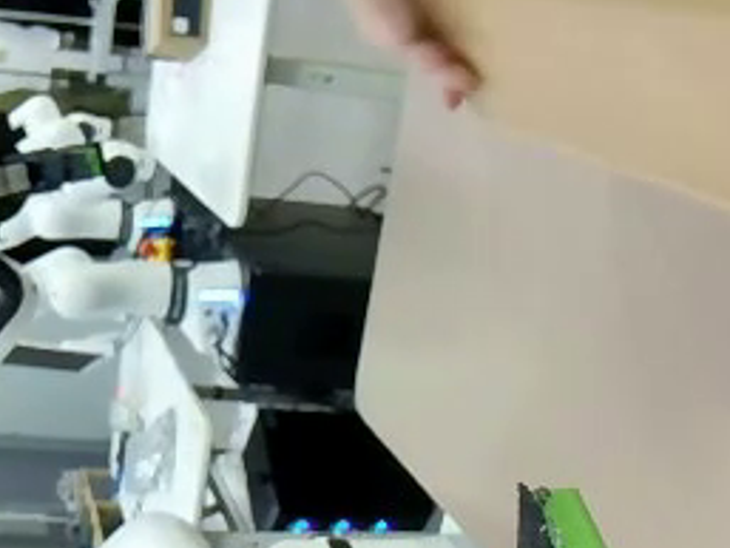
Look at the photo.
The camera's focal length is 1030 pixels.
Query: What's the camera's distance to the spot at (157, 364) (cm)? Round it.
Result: It's 237cm away.
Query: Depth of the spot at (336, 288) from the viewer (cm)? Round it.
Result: Roughly 205cm from the viewpoint.
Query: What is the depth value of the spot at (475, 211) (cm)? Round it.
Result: Approximately 88cm.
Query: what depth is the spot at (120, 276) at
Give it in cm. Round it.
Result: 200cm, roughly.
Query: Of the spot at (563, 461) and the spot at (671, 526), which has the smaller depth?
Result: Closer: the spot at (671, 526)
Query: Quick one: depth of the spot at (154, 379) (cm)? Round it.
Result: I'd estimate 235cm.
